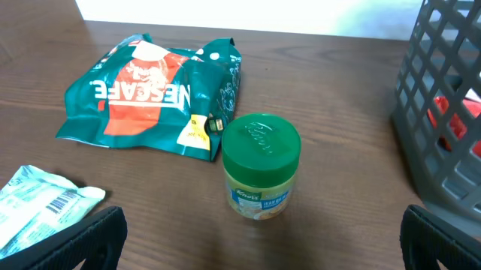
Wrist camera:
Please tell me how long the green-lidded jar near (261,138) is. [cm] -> 9.9cm
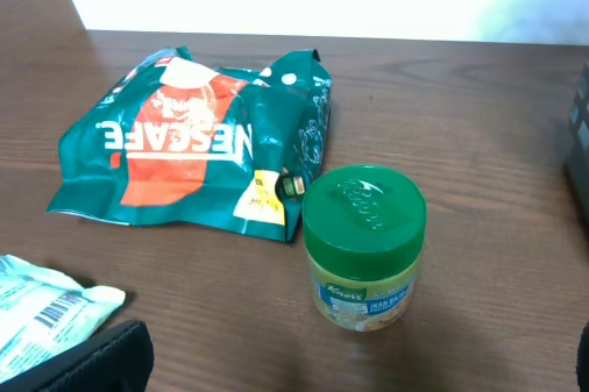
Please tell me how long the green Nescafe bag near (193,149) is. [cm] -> 19.8cm
